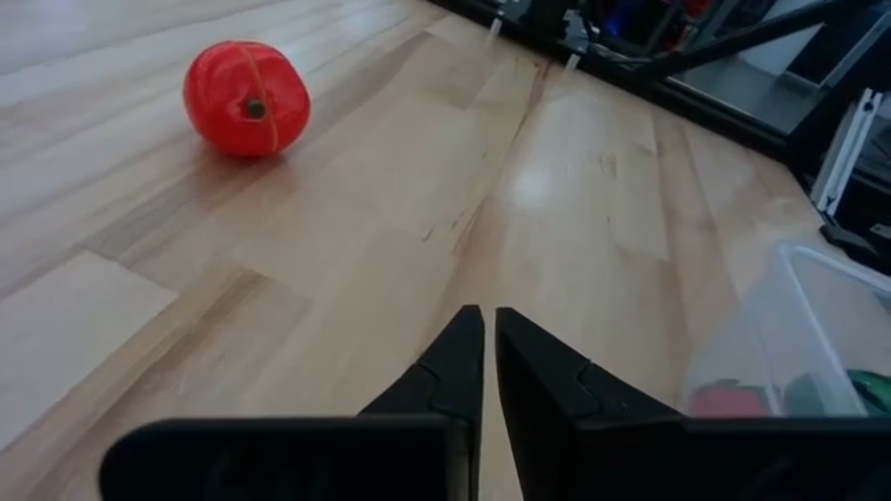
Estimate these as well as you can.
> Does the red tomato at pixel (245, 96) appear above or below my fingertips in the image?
The red tomato at pixel (245, 96) appears above the fingertips in the image.
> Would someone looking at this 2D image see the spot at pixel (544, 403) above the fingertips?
No.
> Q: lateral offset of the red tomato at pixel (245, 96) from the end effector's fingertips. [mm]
For the red tomato at pixel (245, 96): 108 millimetres left.
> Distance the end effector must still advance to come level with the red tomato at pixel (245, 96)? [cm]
Approximately 13.0 centimetres.
